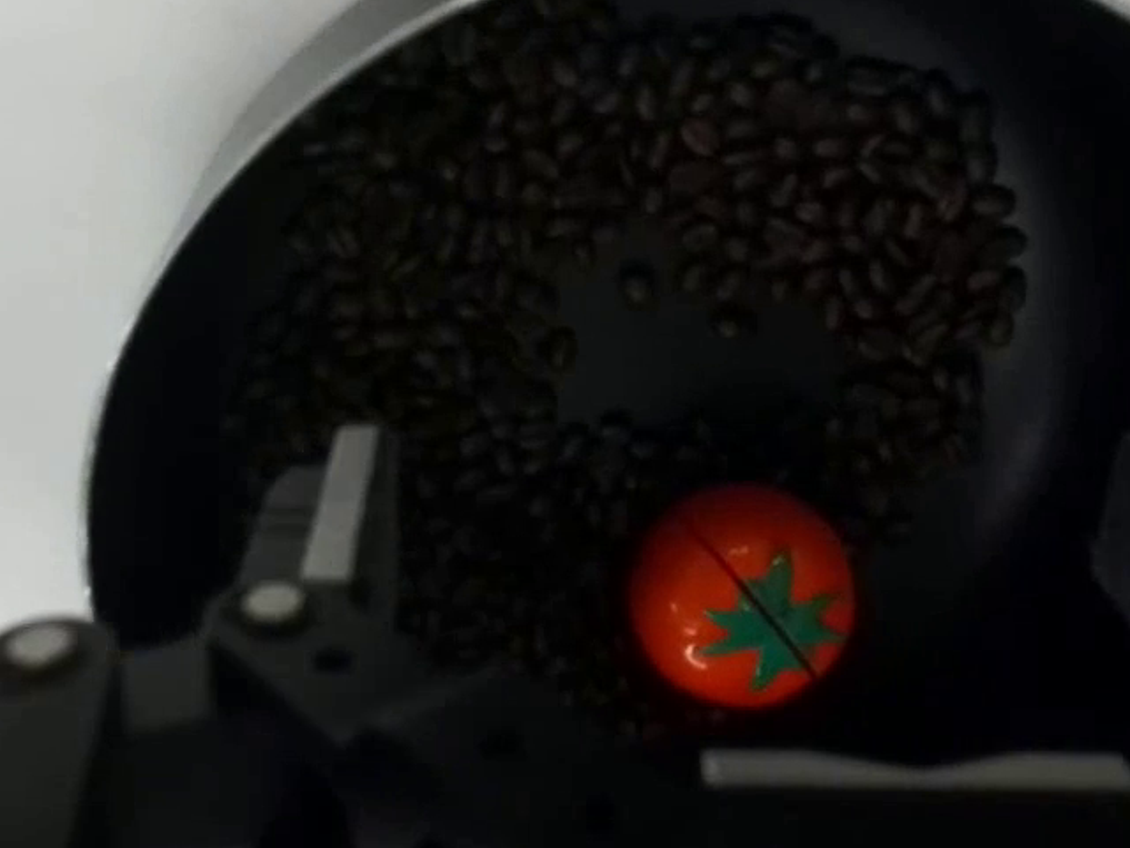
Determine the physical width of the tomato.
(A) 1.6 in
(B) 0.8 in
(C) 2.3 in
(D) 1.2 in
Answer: (C)
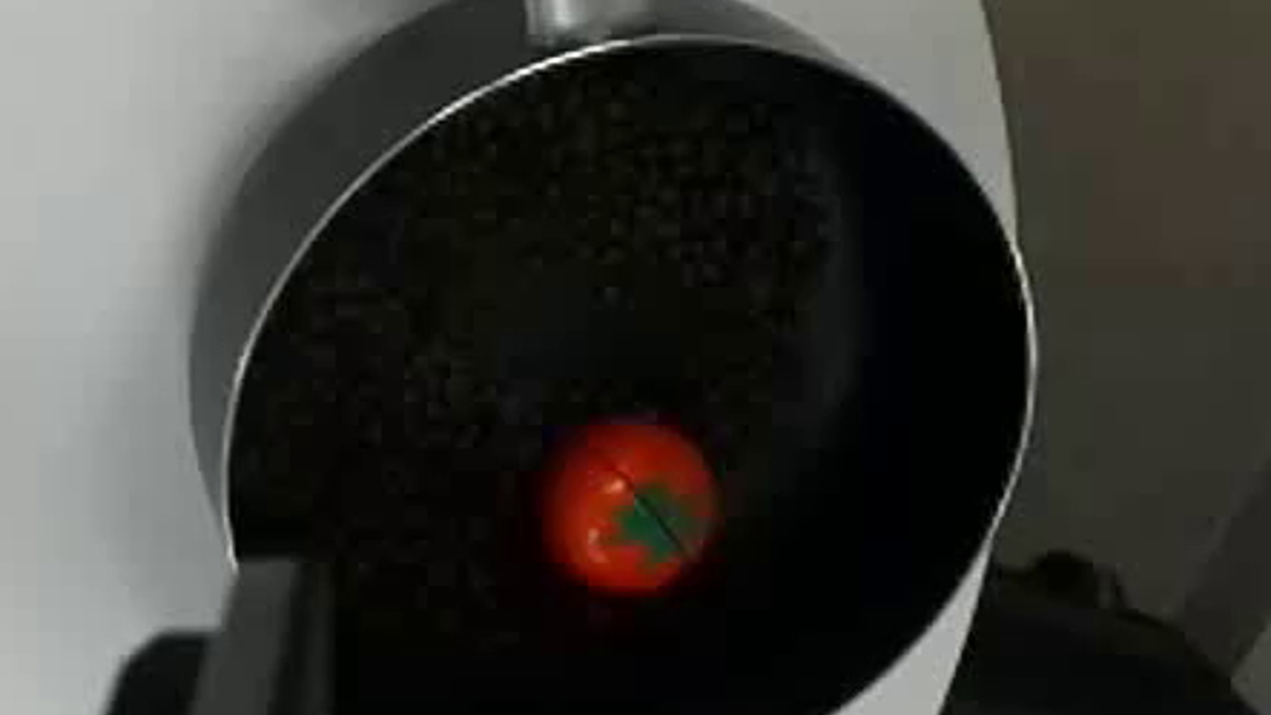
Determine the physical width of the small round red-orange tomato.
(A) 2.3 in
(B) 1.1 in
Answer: (A)
